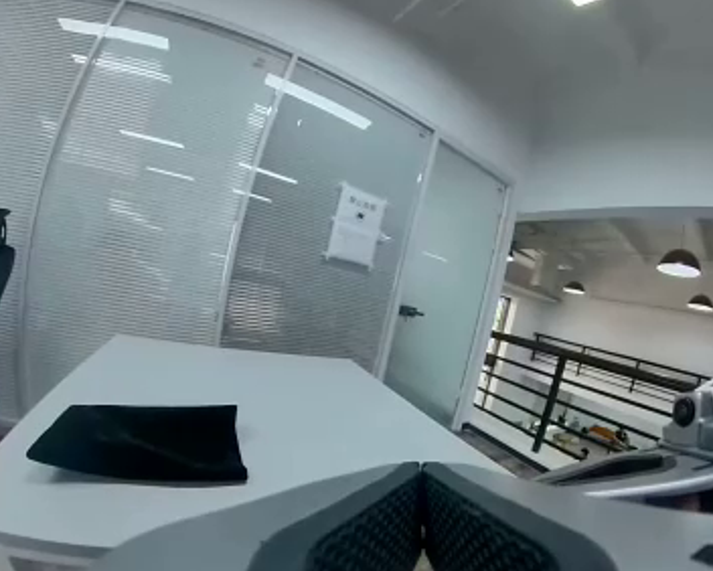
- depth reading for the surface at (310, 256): 5.7 feet.
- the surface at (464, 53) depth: 6.8 feet.
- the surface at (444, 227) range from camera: 6.9 feet.
